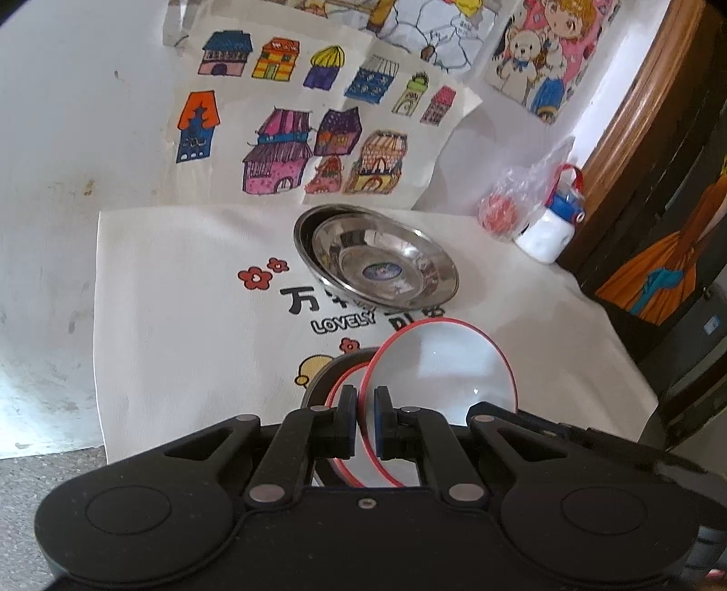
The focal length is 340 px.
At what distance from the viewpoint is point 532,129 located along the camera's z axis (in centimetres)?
51.2

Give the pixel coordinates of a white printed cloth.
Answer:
[182,291]

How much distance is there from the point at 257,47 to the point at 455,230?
41.1cm

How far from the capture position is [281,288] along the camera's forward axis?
1.005 feet

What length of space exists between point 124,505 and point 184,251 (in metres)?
0.291

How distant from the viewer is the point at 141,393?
0.622ft

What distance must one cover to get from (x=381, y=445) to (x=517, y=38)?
54.6 centimetres

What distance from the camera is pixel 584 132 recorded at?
539 millimetres

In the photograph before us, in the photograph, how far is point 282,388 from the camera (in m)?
0.239

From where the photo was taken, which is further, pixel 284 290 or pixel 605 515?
pixel 284 290

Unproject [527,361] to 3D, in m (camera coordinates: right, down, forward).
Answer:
(0.191, 0.058, 0.372)

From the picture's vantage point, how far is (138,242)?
27.1cm

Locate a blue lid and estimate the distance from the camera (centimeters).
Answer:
[562, 207], 52.5 centimeters

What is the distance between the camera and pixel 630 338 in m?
1.088

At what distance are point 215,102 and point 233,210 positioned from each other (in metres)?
0.129

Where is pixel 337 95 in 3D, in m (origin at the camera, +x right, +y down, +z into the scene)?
(-0.033, -0.242, 0.322)

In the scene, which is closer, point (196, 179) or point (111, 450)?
point (111, 450)

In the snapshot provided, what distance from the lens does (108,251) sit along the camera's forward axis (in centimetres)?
24.9

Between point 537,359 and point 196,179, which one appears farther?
point 537,359
